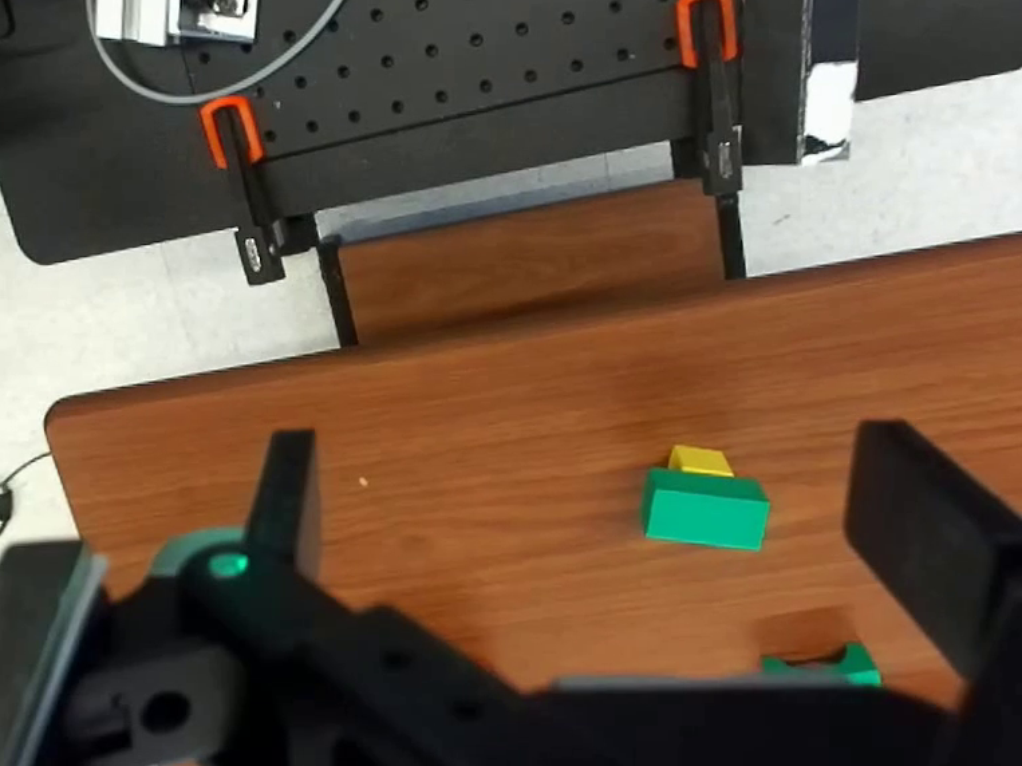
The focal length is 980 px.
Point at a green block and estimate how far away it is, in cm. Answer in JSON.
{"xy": [706, 513], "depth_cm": 52.0}
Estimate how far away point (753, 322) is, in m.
0.548
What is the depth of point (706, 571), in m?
0.595
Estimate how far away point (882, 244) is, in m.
1.240
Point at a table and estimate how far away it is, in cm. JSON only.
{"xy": [501, 457], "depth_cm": 58.6}
